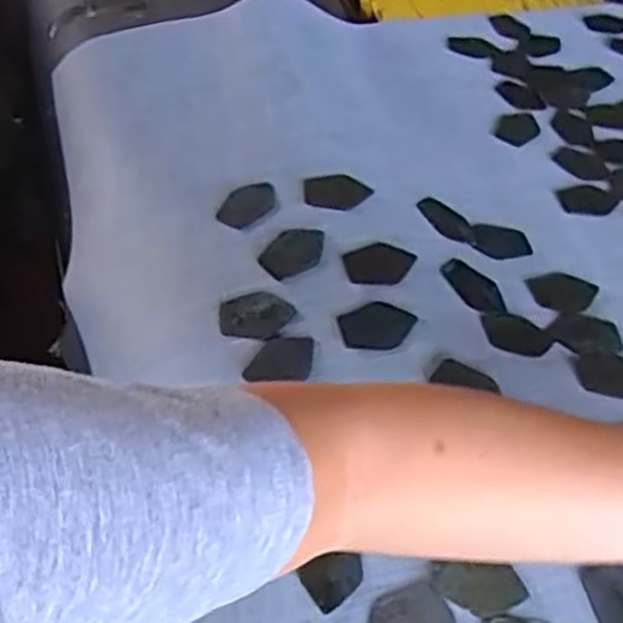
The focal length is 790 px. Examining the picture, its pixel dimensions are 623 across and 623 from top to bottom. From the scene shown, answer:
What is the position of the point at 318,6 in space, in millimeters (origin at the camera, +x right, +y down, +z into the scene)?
(7, -336, 862)

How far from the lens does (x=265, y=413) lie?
29.3 cm

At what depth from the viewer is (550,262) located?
65.5cm

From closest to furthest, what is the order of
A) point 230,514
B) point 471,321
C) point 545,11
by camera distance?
1. point 230,514
2. point 471,321
3. point 545,11

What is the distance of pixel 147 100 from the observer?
743mm

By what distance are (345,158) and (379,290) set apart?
0.142m

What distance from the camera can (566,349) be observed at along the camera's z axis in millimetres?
596

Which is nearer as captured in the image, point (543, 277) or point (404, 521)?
point (404, 521)

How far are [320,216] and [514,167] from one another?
0.215m

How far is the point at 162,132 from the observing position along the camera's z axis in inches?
27.98

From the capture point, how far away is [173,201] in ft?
2.131

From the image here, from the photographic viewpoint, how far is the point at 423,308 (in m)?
0.580

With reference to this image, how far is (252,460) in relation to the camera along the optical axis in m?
0.267

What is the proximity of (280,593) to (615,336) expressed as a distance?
0.323 metres

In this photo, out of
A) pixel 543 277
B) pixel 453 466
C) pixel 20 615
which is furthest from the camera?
pixel 543 277

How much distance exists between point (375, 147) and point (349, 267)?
143mm

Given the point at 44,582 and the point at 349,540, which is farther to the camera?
the point at 349,540

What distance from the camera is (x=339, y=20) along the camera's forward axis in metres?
0.860

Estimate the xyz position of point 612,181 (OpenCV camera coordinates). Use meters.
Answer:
(0.275, -0.119, 0.733)

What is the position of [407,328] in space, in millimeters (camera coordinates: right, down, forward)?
(68, 12, 568)

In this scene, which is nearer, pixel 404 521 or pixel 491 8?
pixel 404 521

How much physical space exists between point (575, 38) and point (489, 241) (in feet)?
1.264

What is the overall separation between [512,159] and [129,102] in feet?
1.197
